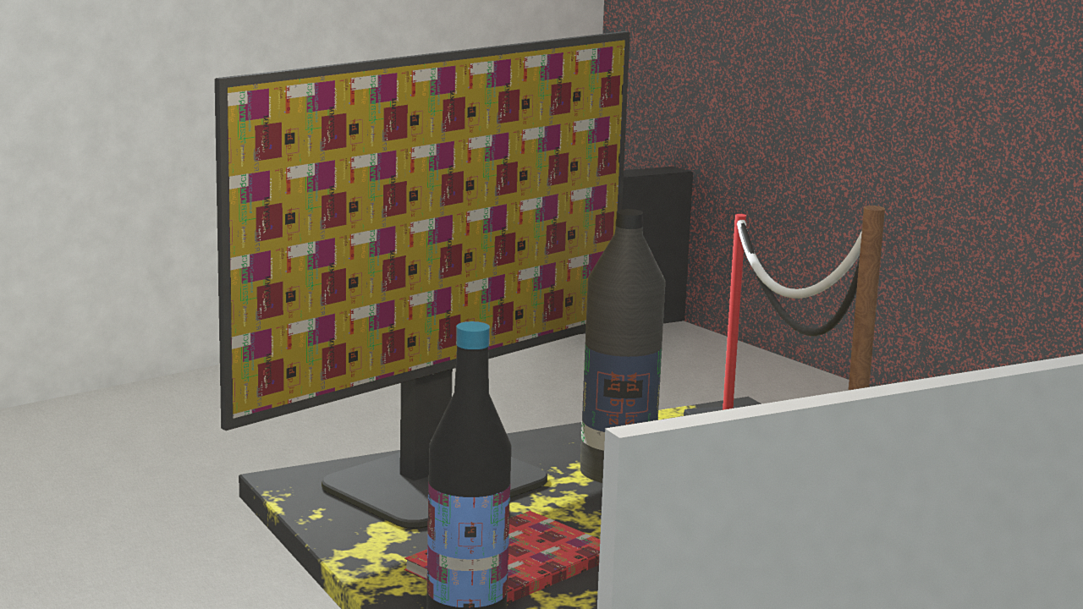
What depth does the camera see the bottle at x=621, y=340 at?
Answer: About 2.05 meters.
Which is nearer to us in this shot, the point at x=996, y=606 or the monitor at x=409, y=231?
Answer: The point at x=996, y=606.
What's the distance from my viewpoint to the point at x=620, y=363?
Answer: About 2.06 meters.
